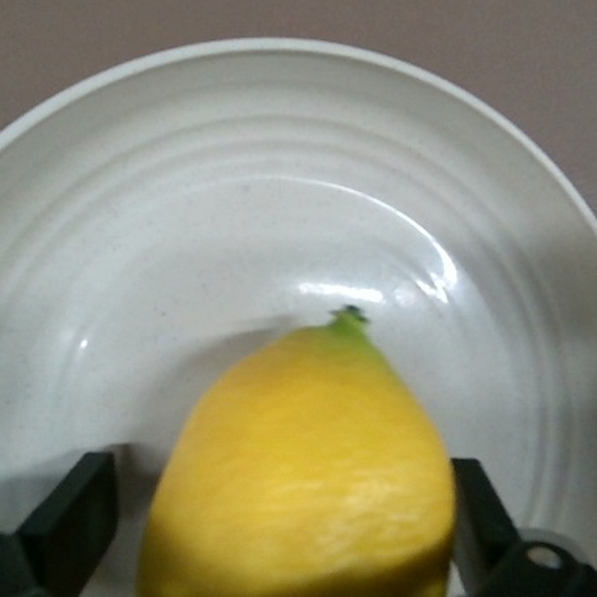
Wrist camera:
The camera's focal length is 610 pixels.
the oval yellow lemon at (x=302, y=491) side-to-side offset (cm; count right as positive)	0.7
